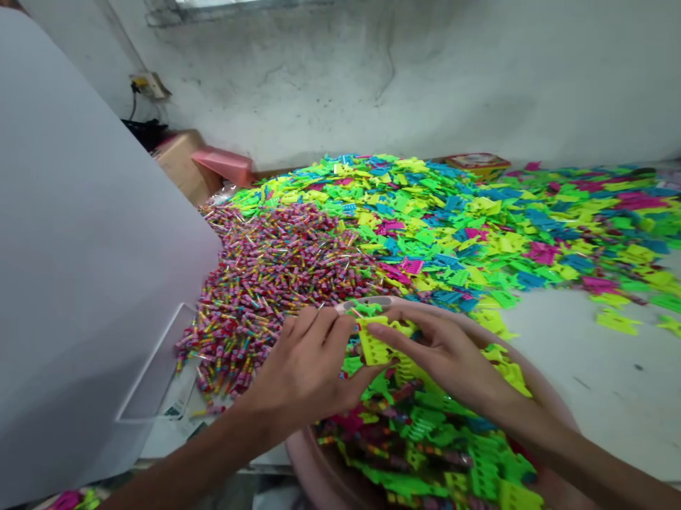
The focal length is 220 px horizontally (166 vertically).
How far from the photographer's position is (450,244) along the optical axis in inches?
26.26

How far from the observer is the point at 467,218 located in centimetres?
68.5

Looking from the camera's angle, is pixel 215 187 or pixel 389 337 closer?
pixel 389 337

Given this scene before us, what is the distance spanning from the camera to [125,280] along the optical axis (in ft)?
1.089

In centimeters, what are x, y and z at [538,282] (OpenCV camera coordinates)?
(47.0, 8.8, 61.5)

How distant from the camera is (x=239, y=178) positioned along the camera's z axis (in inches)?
34.84

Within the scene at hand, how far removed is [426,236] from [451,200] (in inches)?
6.20

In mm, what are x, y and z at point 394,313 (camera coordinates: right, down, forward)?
(53, 80, 242)

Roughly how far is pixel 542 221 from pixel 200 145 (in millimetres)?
1236

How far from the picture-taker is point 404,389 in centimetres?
25.8

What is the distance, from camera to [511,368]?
0.346 m

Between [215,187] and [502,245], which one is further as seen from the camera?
[215,187]

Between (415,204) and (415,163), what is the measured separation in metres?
0.184

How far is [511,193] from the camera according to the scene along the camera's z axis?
0.794m

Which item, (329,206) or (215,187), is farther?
(215,187)

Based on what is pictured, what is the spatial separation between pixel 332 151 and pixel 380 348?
1.070 metres

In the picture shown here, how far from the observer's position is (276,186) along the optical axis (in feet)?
2.514

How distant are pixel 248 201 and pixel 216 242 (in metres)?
0.259

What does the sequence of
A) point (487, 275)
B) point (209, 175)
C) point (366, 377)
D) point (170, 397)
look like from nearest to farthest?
1. point (366, 377)
2. point (170, 397)
3. point (487, 275)
4. point (209, 175)

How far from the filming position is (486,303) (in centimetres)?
56.2

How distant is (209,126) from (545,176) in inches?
58.81

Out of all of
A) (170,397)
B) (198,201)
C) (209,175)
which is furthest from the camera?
(209,175)

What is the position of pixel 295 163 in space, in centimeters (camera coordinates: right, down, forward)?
(-21.5, -57.2, 101.6)
